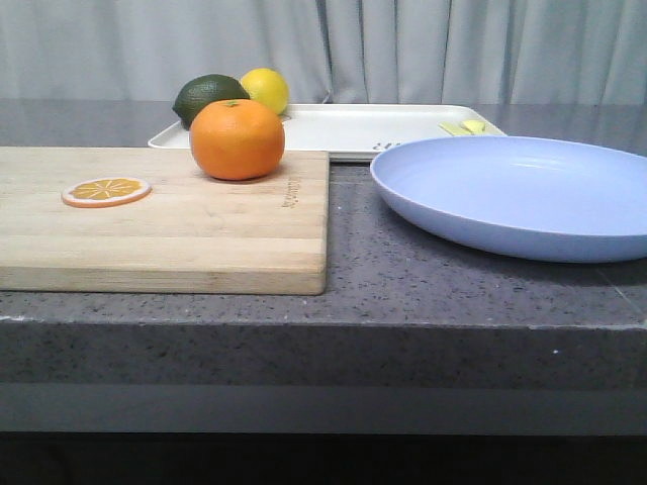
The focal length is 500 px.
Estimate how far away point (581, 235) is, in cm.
25.7
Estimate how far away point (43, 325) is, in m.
0.245
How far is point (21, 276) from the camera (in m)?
0.262
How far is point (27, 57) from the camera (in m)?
0.809
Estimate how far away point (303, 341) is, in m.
0.247
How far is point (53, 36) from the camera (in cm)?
79.4
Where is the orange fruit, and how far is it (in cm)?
(233, 139), 36.2 cm
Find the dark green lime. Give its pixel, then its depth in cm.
(200, 92), 58.4 cm
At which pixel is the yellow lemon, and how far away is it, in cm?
(264, 86), 63.8 cm
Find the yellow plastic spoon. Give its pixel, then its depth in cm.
(474, 126), 60.1 cm
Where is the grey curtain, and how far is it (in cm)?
(326, 52), 80.1 cm
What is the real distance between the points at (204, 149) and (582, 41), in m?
0.739
